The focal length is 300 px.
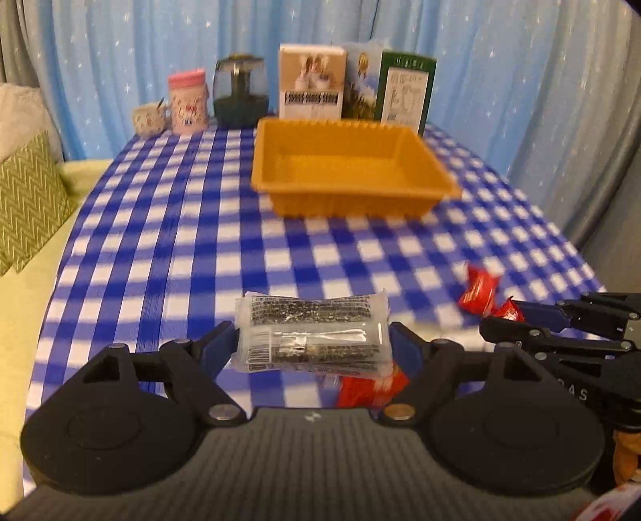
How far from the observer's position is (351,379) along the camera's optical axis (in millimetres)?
224

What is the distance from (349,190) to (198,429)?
1.002 feet

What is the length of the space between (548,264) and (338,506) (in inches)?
18.92

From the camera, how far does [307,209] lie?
0.371 m

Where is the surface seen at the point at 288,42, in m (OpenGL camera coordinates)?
(-0.073, 0.630, -0.728)

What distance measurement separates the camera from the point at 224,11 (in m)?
0.617

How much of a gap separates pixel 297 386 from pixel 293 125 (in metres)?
0.394

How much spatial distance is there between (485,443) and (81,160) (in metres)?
1.430

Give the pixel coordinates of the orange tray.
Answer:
[280, 176]

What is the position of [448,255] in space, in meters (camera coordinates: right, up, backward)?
(0.175, -0.002, -0.357)

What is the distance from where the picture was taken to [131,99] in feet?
2.591

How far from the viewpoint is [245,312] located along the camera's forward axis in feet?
0.489

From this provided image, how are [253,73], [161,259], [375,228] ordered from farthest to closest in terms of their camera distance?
[253,73]
[375,228]
[161,259]

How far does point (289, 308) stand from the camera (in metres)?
0.151

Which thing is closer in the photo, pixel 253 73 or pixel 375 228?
pixel 375 228

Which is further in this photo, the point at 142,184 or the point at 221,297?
the point at 142,184

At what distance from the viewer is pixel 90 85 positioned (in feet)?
2.463

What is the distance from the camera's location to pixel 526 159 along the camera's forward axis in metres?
0.880

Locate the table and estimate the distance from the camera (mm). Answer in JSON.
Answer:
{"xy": [160, 240], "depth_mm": 341}
